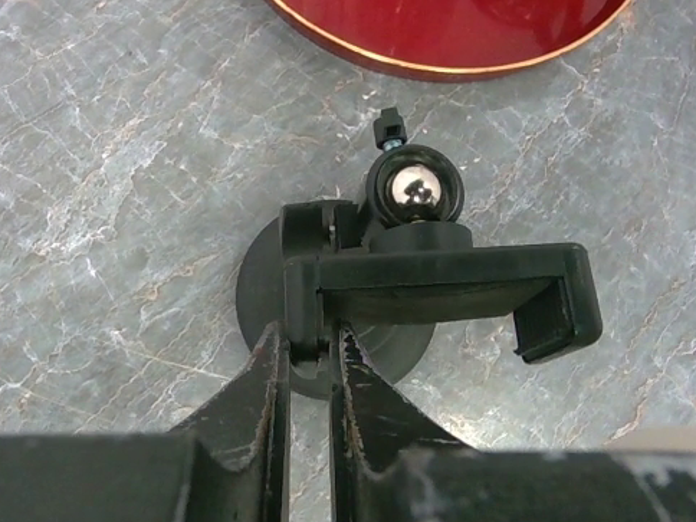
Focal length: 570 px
<question>Camera distance of the black phone stand at pixel (426, 279)?</question>
<answer>131 mm</answer>
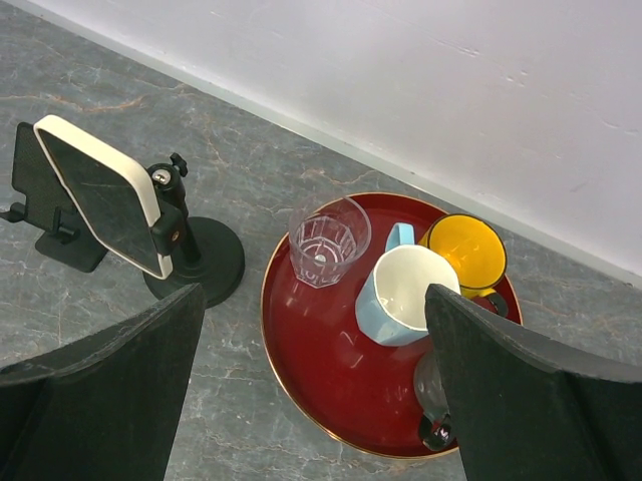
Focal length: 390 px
<question>Camera distance of the spot at (417, 396)?</question>
<answer>405 mm</answer>
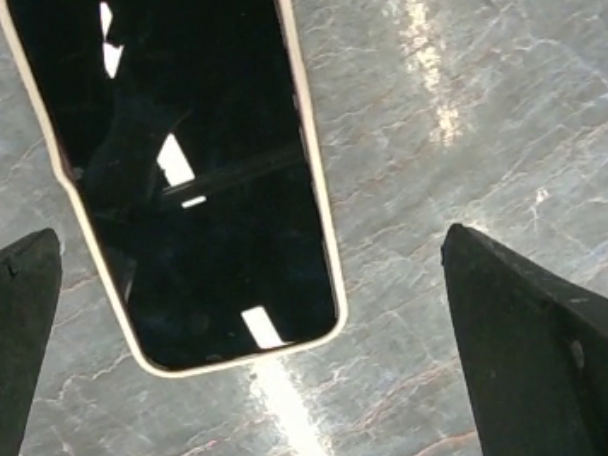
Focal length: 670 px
<question>Camera distance of the phone at pixel (171, 135)?</question>
<answer>190 mm</answer>
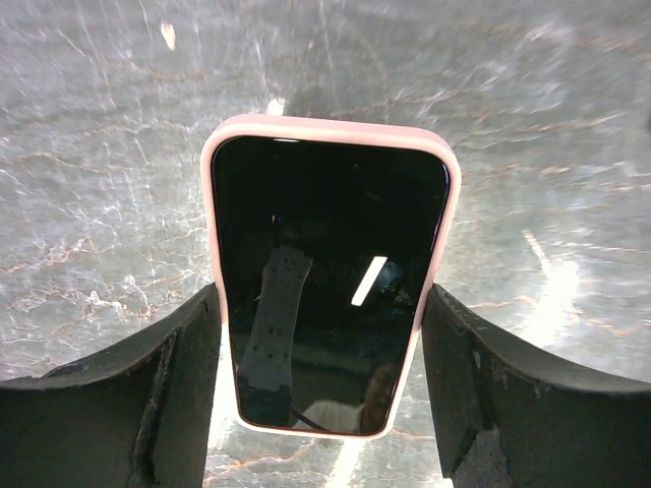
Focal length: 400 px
<question>Camera distance of the phone at pixel (326, 276)?</question>
<answer>136 mm</answer>
